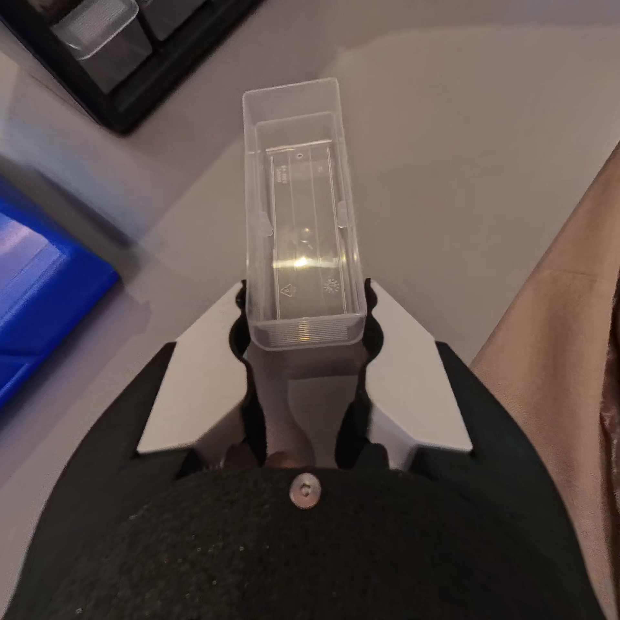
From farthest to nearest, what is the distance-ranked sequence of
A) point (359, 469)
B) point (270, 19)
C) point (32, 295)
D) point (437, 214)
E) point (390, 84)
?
1. point (270, 19)
2. point (390, 84)
3. point (437, 214)
4. point (32, 295)
5. point (359, 469)

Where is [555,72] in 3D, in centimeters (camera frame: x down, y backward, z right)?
(-16.4, -18.0, 17.0)

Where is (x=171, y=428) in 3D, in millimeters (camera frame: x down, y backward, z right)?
(29, -64, -34)

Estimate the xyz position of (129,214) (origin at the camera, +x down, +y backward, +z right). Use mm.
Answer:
(-70, -190, -132)

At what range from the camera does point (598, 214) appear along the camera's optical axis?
17.4 centimetres

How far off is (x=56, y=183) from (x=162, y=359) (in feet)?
0.735

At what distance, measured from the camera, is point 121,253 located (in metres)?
0.183

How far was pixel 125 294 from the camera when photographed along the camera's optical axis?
175mm

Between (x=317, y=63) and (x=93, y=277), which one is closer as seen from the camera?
(x=93, y=277)

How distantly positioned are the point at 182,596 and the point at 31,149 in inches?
12.83

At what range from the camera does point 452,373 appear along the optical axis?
3.15 inches

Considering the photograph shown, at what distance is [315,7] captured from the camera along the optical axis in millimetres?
220

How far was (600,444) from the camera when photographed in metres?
0.163

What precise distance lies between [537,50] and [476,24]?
49 mm

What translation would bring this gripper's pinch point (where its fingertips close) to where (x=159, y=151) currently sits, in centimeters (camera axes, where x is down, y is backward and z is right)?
(-10.8, -4.8, -11.6)

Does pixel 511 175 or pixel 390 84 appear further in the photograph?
pixel 390 84

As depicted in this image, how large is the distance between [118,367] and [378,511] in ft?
0.578

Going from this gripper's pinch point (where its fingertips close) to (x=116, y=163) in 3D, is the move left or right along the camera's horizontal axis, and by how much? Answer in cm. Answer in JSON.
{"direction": "left", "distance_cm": 15.0}

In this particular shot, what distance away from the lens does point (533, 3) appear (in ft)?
0.643

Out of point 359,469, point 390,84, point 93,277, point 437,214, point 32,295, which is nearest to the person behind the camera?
point 359,469

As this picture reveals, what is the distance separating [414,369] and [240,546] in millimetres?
62

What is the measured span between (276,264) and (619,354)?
0.804 ft

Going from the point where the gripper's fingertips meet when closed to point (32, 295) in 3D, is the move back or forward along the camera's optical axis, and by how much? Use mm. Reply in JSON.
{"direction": "back", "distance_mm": 29}

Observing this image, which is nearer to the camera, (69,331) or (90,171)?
(69,331)

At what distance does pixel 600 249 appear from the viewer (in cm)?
17.9

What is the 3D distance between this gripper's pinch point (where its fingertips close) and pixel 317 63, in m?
0.187

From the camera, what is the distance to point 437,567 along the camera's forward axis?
1.61 inches
